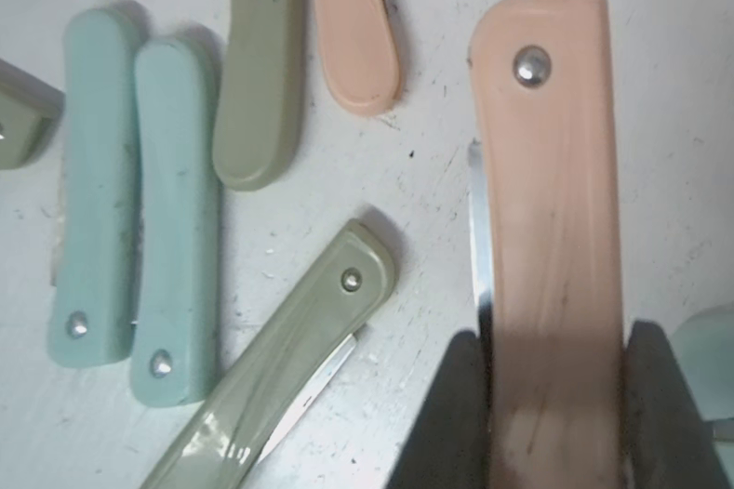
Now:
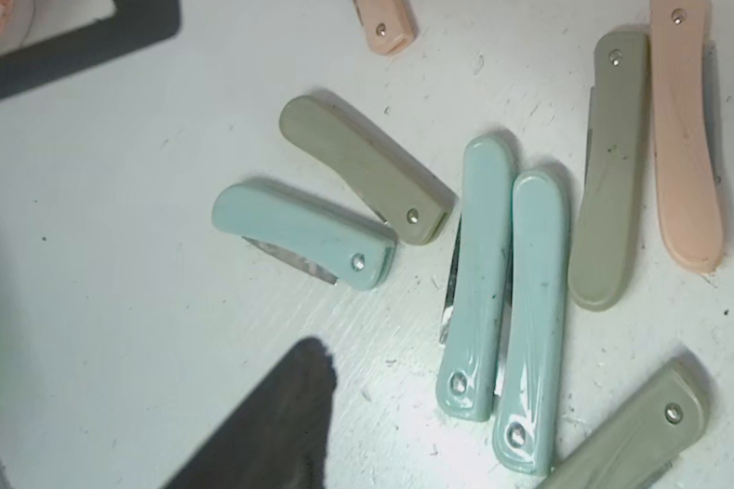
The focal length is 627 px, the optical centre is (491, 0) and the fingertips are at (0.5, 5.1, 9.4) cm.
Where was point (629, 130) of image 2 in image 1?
out of view
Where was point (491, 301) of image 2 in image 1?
[115, 212]
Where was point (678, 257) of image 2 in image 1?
[348, 103]
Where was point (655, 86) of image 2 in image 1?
out of view
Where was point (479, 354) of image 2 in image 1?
[104, 281]
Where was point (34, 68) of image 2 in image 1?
out of view
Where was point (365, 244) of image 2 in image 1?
out of view
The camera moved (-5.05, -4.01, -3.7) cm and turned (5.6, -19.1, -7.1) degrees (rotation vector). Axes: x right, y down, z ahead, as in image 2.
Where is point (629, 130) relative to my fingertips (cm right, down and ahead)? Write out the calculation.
Match in image 1: out of view, so can't triangulate
Depth by eye ~ 23.9 cm
Right of the camera ~ 5.2 cm
Down from the camera ~ 4.6 cm
Offset = (right, down, depth) - fingertips = (5.2, 4.6, 23.9) - (0.5, 5.1, 9.4) = (4.7, -0.5, 14.5) cm
Between the fingers? no
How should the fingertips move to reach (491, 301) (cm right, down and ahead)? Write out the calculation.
Match in image 1: (115, 212)
Lens distortion: small
Without the rotation = (115, 212) rotated by (-5.6, 19.1, 7.1) degrees = (328, 218)
Disparity in x = 328 - 491 = -163 px
Pixels from centre = 328 - 491 = -163 px
Depth = (focal length * move right - pixels from centre * move ahead) / disparity = (627 * (-5.05) - (-163) * (-3.7)) / (-163) = (-3166.35 - 603.1) / (-163) = -3769.45 / (-163) = 23.1 cm
Right of the camera ~ 0.0 cm
Down from the camera ~ 10.4 cm
Offset = (right, down, depth) - fingertips = (0.0, 10.4, 23.1) - (0.5, 5.1, 9.4) = (-0.5, 5.3, 13.7) cm
Between the fingers? no
